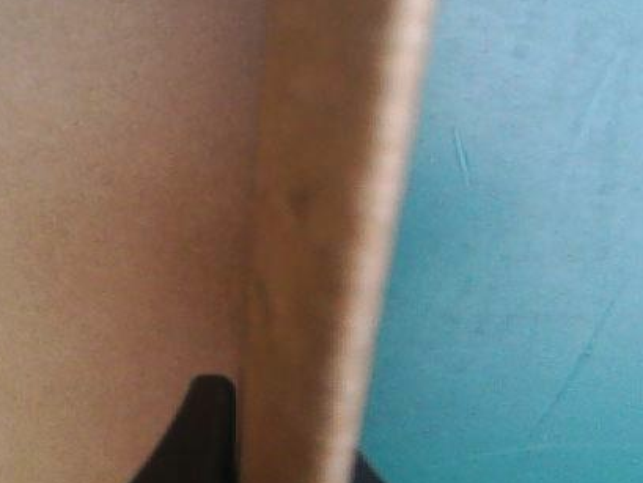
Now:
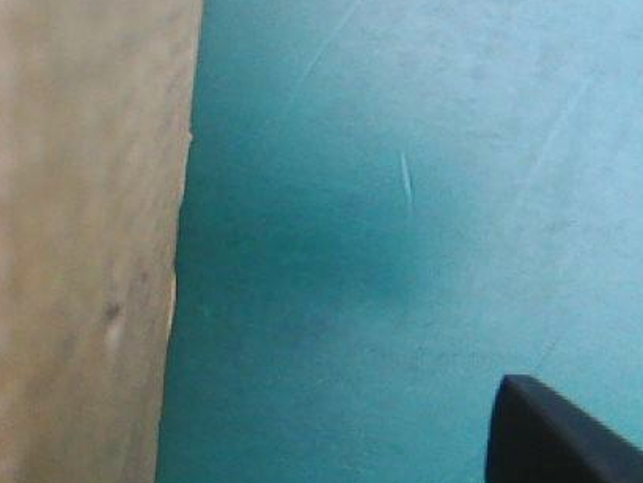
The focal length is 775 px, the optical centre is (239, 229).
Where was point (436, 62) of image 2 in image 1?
[480, 54]
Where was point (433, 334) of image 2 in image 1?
[500, 299]
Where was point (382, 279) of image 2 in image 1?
[449, 251]
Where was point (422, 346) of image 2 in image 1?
[490, 311]
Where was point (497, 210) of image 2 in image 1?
[548, 181]
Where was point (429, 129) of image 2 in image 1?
[480, 114]
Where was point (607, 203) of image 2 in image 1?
out of view
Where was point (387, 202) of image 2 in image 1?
[447, 181]
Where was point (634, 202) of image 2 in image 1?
out of view
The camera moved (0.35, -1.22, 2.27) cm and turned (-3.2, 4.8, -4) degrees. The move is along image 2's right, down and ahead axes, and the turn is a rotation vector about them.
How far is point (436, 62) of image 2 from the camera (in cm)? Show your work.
Match in image 1: (480, 54)
Lens distortion: small
Corrected for the turn = (480, 54) rotated by (3.2, -4.8, 4) degrees = (426, 27)
Shift in y = 27 - 62 = -35 px
Pixels from centre = 27 - 229 = -202 px
Depth = (focal length * move down - pixels from centre * move ahead) / shift = (775 * (-1.22) - (-202) * 2.27) / (-35) = (-945.5 - (-458.54)) / (-35) = -486.96 / (-35) = 13.9 cm
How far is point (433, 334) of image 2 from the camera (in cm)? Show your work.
Match in image 1: (500, 299)
Lens distortion: small
Corrected for the turn = (500, 299) rotated by (3.2, -4.8, 4) degrees = (425, 270)
Shift in y = 270 - 334 = -64 px
Pixels from centre = 270 - 229 = 41 px
Depth = (focal length * move down - pixels from centre * move ahead) / shift = (775 * (-1.22) - 41 * 2.27) / (-64) = (-945.5 - 93.07) / (-64) = -1038.57 / (-64) = 16.2 cm
